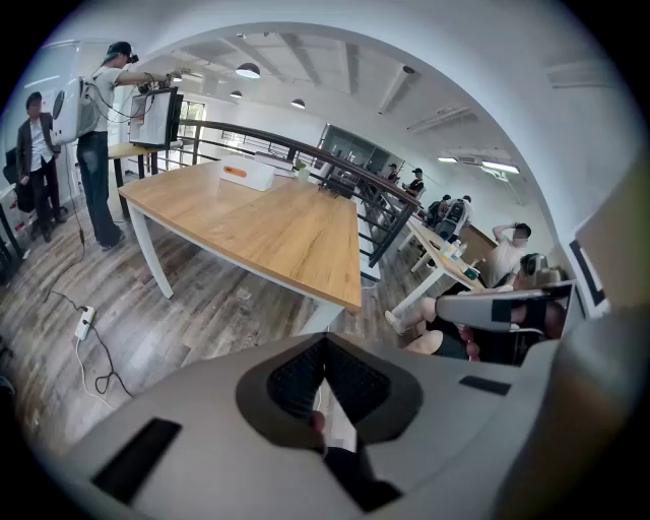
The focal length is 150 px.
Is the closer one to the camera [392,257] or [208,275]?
[208,275]

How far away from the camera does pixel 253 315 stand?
3.147 ft

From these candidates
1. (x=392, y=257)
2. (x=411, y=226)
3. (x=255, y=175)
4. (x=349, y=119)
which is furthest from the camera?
(x=349, y=119)

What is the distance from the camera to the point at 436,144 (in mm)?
4318

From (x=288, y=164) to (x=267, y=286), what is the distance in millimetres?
931

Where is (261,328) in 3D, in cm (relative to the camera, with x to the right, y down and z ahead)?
(-41.4, 46.0, 91.7)

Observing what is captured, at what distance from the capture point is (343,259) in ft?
1.622

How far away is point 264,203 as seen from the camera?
0.575 meters

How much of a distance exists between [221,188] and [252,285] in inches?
30.70

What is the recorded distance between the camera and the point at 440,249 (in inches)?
52.41

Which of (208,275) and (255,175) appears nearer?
(255,175)

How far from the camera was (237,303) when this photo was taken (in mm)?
966

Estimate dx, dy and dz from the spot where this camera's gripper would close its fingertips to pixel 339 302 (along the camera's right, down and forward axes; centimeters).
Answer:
(3.0, 5.5, 26.3)

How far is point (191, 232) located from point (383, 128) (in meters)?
7.199

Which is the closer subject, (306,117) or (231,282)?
(231,282)

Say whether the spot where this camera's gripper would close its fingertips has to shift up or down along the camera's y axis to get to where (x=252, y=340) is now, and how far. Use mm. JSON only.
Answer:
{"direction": "down", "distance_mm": 457}

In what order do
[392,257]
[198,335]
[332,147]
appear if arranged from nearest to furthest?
[198,335]
[392,257]
[332,147]

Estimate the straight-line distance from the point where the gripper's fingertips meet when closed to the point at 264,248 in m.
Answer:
0.333

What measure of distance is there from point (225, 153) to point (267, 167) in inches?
228.13

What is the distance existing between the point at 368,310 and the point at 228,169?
1.527 m

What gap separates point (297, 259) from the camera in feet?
1.335

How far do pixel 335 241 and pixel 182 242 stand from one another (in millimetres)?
1433

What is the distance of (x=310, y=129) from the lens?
17.023 ft

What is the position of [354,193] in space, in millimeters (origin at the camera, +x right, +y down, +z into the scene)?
(296, -637, 1405)

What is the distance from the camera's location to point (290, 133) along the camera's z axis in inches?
206.85

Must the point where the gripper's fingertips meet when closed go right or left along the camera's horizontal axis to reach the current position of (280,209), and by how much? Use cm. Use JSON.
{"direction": "left", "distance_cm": 18.2}

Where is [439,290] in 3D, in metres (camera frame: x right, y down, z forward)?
(2.110, 0.591, 2.402)
